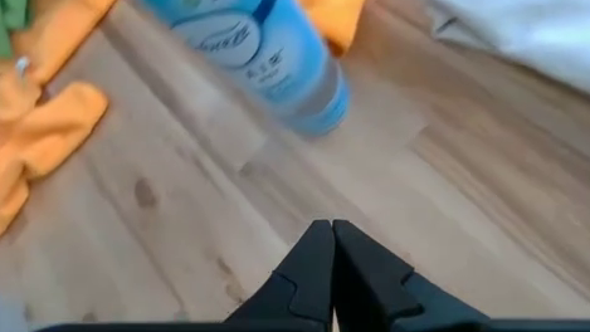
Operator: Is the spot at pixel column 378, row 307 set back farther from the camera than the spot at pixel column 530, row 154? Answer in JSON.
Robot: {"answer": false}
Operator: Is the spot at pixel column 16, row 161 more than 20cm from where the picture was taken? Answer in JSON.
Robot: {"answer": true}
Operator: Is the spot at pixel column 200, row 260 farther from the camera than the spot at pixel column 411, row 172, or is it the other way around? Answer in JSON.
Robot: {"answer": "spot at pixel column 200, row 260"}
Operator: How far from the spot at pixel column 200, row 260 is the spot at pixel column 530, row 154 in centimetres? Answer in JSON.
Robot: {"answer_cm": 23.7}
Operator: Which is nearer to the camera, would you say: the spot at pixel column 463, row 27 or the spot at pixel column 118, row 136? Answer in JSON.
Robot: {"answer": "spot at pixel column 463, row 27"}
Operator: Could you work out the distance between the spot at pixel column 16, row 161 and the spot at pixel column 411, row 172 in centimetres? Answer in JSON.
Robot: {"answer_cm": 37.7}
